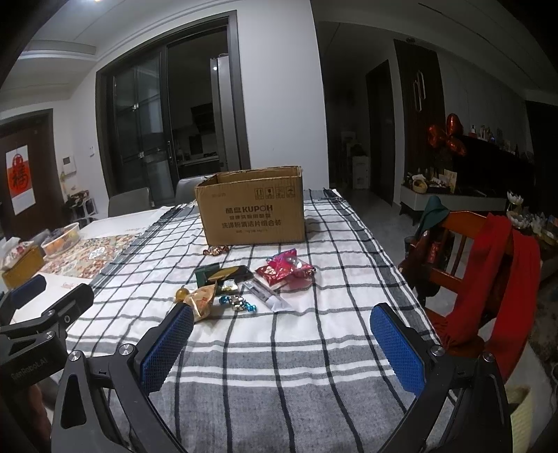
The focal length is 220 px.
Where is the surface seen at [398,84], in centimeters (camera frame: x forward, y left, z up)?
(178.4, -139.0, 185.7)

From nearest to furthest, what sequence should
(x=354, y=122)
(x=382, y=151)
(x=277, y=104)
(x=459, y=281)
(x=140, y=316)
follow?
(x=140, y=316) < (x=459, y=281) < (x=277, y=104) < (x=382, y=151) < (x=354, y=122)

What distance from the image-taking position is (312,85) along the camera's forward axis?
126.5 centimetres

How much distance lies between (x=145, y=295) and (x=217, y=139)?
67.44 inches

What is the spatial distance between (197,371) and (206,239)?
0.34 m

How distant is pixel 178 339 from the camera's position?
84 millimetres

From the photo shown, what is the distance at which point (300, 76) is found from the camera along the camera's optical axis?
1.23 meters

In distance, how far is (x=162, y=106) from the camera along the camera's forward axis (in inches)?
54.77

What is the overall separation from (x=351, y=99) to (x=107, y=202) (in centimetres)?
401.2

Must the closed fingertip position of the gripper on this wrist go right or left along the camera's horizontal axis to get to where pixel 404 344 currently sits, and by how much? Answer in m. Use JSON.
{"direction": "right", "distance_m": 0.048}

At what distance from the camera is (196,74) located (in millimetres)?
2739

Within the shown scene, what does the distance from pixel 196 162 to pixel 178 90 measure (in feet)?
4.96

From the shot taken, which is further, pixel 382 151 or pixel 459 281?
pixel 382 151

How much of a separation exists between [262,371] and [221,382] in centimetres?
5.0

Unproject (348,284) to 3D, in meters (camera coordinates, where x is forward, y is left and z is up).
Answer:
(0.339, -0.110, -0.073)

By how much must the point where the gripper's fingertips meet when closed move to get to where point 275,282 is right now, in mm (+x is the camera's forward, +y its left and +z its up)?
(220, 12, -32)

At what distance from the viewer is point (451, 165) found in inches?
76.46

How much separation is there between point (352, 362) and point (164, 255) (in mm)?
481

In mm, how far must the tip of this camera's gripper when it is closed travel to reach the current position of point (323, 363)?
144

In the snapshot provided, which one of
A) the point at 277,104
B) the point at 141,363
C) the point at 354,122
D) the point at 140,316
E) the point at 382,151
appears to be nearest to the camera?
the point at 141,363

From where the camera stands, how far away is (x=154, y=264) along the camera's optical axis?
0.45m

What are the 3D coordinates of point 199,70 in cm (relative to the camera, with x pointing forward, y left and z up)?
(269.6, 146.3, 297.9)

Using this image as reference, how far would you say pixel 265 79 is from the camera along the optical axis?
124.8cm

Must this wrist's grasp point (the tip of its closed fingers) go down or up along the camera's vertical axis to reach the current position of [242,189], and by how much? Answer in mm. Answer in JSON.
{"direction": "up", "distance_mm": 140}

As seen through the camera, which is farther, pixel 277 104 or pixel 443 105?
pixel 443 105

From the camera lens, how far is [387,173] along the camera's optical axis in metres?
2.75

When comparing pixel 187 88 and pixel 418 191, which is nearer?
pixel 418 191
